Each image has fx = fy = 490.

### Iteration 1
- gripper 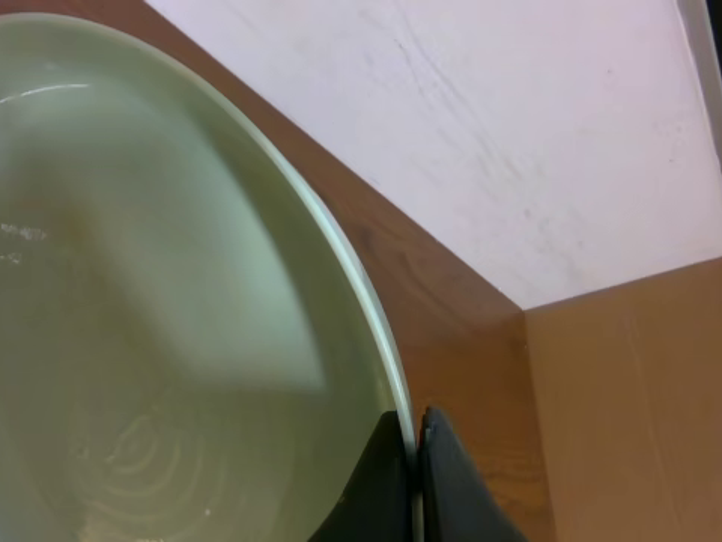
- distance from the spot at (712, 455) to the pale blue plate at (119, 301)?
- approx. 779 mm
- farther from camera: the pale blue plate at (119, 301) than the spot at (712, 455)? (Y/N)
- N
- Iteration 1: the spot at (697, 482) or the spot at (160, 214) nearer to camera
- the spot at (160, 214)
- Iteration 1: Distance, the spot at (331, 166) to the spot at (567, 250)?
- approx. 399 mm

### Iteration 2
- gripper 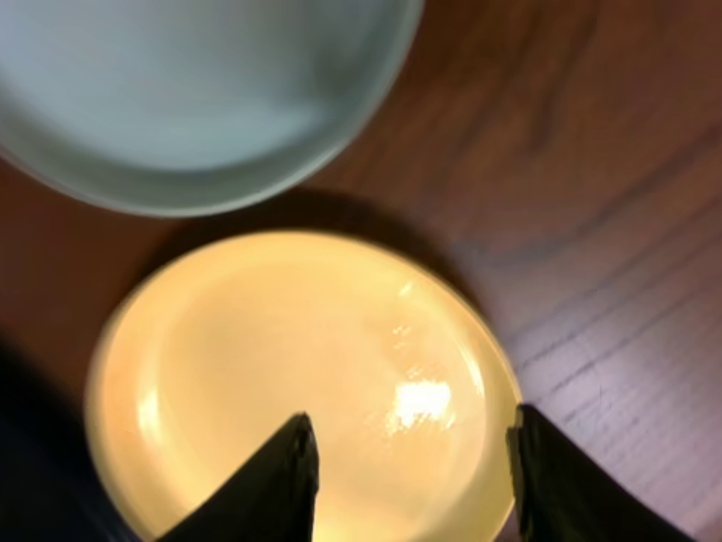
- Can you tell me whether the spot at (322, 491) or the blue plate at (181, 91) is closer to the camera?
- the blue plate at (181, 91)
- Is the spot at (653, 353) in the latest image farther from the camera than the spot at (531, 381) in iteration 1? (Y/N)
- N
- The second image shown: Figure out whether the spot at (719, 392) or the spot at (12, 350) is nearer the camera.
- the spot at (719, 392)
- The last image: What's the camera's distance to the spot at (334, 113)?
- approx. 184 mm
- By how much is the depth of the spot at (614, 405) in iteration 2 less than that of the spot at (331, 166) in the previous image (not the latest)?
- 347 mm
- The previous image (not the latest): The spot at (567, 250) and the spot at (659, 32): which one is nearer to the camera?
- the spot at (659, 32)
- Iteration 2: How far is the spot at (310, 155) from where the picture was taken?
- approx. 183 mm
